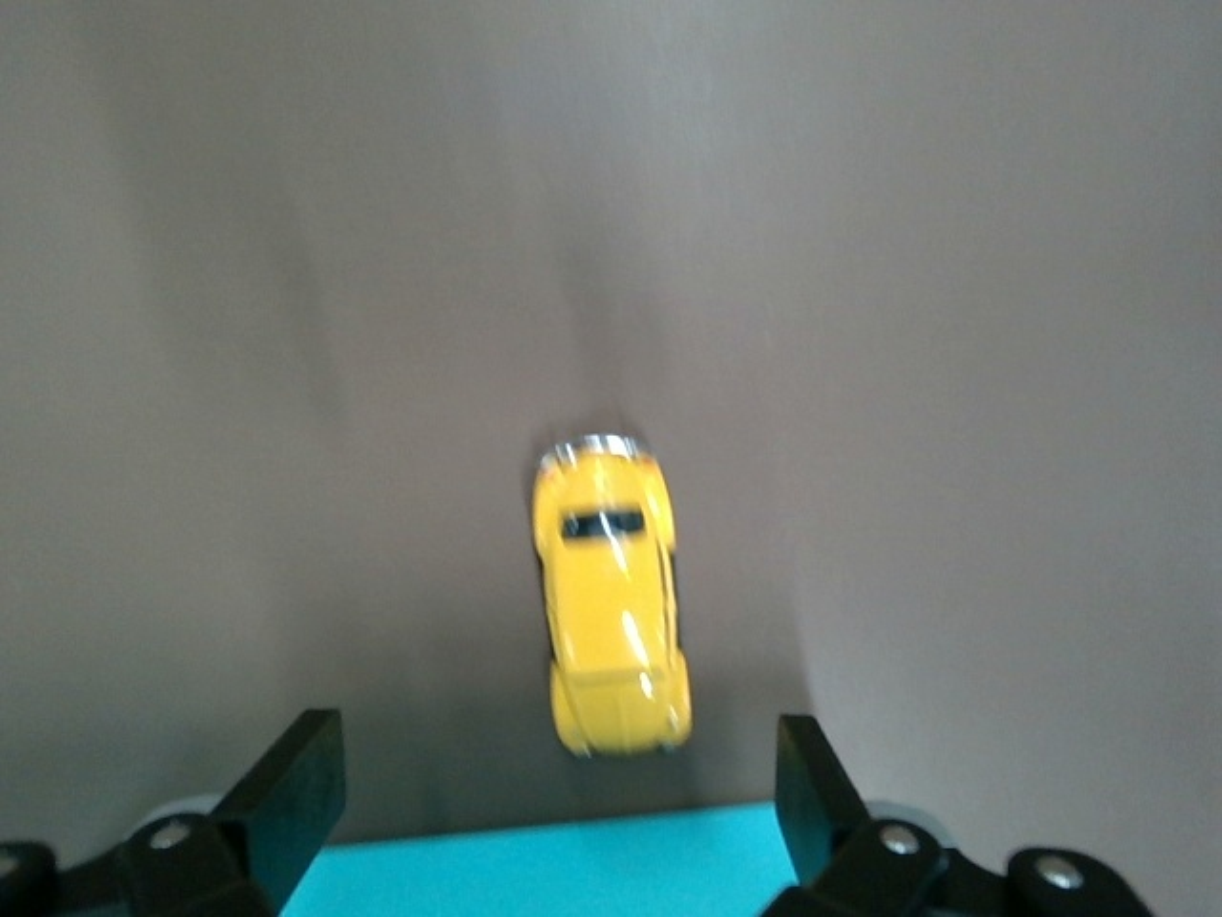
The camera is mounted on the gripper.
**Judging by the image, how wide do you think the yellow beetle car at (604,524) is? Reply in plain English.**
Roughly 3.9 cm.

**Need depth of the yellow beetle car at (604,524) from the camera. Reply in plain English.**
Approximately 21.7 cm.

